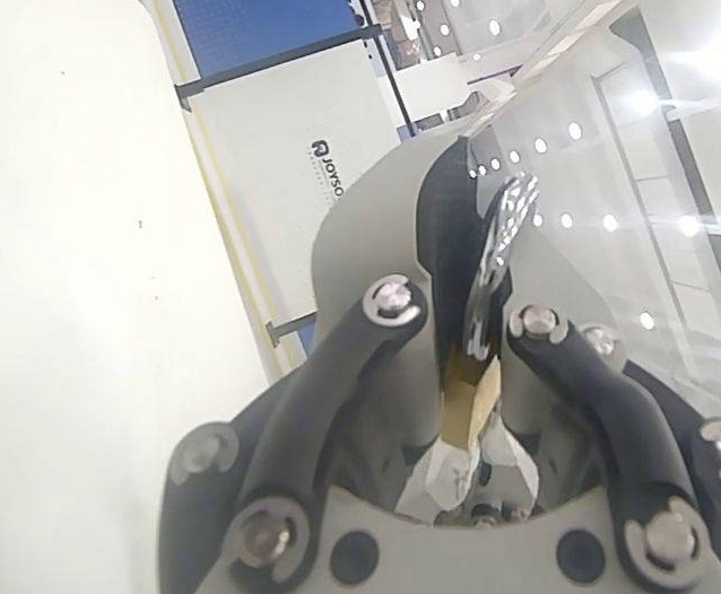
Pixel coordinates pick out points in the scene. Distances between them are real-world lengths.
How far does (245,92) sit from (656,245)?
14.533ft

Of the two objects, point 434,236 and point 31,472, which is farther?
point 31,472

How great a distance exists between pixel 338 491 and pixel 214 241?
0.625 metres

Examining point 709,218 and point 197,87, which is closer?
point 197,87

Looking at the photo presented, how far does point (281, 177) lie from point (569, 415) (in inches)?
125.33

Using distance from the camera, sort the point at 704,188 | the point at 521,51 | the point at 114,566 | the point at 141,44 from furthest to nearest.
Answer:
the point at 521,51, the point at 704,188, the point at 141,44, the point at 114,566

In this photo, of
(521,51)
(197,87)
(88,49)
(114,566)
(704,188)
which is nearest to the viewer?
(114,566)

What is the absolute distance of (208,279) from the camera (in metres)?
0.626

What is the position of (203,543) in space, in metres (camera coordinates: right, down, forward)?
(-0.018, 0.030, 0.077)

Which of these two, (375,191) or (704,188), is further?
(704,188)

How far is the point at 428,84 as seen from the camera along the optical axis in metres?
5.552

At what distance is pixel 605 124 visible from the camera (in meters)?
5.352

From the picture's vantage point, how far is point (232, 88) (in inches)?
120.51

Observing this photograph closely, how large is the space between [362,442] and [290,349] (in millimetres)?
3441

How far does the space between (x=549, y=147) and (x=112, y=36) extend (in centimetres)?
653.5

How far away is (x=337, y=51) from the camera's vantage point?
2.987 metres

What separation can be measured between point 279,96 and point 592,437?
3225 millimetres

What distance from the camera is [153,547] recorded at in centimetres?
37.6

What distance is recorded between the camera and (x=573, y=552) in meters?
0.066

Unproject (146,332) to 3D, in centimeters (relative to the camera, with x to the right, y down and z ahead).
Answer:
(-15.5, 2.4, 45.0)

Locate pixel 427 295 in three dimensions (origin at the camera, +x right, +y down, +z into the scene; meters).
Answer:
(0.012, 0.000, 0.096)

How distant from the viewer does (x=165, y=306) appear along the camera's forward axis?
496mm

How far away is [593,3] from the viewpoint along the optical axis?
4.259m
